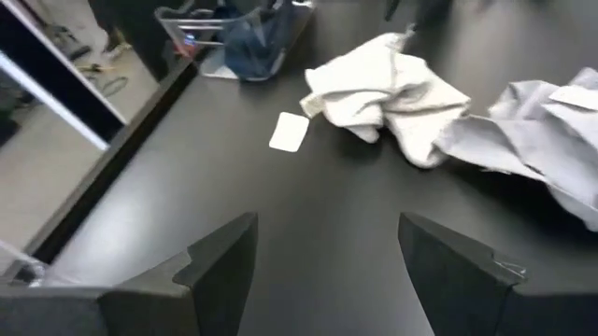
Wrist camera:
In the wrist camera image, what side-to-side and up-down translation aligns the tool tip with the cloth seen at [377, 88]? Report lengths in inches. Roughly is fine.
right 3, up 1
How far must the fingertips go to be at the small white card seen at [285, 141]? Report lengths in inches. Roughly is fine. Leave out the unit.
11
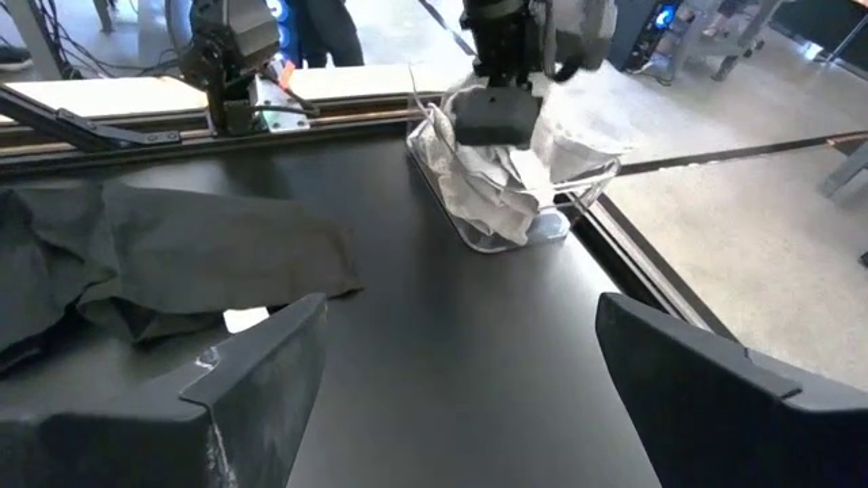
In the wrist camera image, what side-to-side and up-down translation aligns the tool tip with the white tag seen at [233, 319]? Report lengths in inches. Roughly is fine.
left 7, down 6
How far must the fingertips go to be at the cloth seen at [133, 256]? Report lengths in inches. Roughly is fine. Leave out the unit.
14
